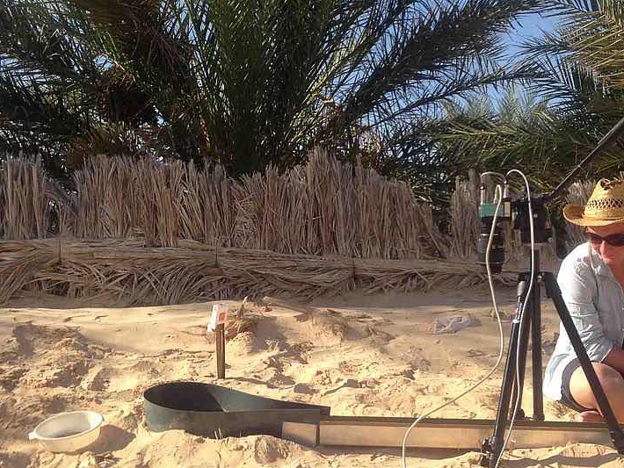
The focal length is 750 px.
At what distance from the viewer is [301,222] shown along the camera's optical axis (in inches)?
213

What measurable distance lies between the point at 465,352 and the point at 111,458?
1.92m

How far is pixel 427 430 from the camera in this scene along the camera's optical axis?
104 inches

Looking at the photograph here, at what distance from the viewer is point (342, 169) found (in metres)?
5.60

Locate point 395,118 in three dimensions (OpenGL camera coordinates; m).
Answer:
(0.87, 1.19, -7.68)

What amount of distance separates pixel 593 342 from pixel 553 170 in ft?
15.4

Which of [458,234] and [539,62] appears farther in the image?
[539,62]

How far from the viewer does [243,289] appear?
5349mm

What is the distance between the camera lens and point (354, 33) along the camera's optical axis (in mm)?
6752

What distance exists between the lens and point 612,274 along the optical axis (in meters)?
2.93

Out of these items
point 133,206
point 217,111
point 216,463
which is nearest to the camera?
point 216,463

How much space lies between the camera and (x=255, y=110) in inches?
246

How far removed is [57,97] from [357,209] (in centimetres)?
322

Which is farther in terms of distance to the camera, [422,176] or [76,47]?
[422,176]

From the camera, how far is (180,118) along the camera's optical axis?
21.6ft

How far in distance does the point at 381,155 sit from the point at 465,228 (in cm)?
226

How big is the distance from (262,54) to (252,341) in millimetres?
2637

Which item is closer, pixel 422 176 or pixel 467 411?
pixel 467 411

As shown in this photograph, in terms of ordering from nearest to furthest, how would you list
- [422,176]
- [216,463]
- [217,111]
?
[216,463] → [217,111] → [422,176]

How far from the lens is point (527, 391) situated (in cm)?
346

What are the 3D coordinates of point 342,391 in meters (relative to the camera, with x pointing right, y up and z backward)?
(0.13, -0.69, -3.31)

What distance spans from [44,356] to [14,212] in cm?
195

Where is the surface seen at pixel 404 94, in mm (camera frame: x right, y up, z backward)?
(918, 1384, -7347)
